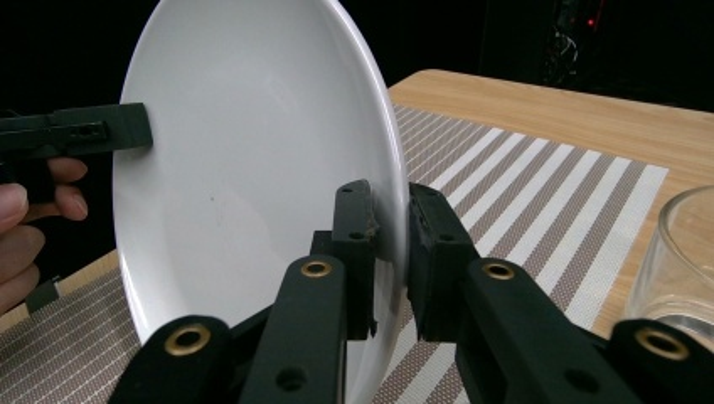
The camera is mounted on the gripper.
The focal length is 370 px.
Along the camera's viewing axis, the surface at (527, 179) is 0.309 meters out.
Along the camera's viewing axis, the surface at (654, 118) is 0.350 meters out.
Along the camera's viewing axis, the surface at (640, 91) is 1.453 meters out.
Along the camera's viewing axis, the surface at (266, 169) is 0.163 meters out.
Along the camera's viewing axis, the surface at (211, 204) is 0.186 meters out.
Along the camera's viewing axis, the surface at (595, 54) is 1.596 meters out.
